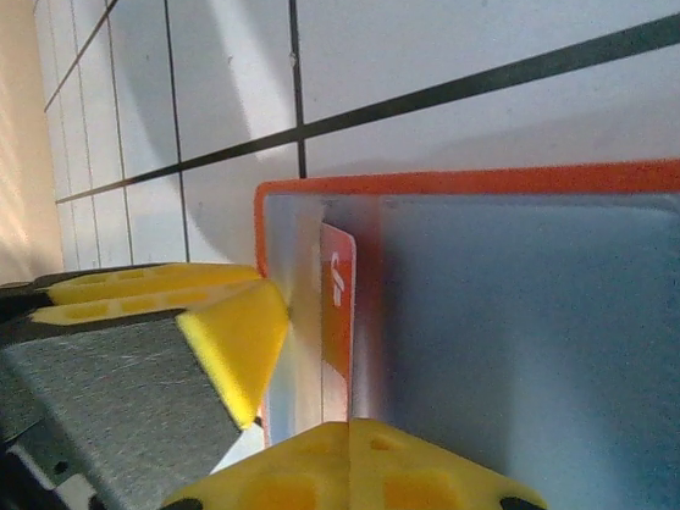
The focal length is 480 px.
Operator: Given pixel [407, 99] and pixel [664, 488], return the one farther from the camera. Reply in plain English.
Robot: Comparing pixel [664, 488] and pixel [407, 99], the more distant object is pixel [407, 99].
Operator: Which one is deeper in the image, pixel [177, 164] or pixel [249, 44]? Reply in plain English.
Robot: Between pixel [177, 164] and pixel [249, 44], the one that lies farther from the camera is pixel [177, 164].
Operator: Find out if pixel [446, 372] is farther than 20 centimetres from the camera
True or false?
Robot: false
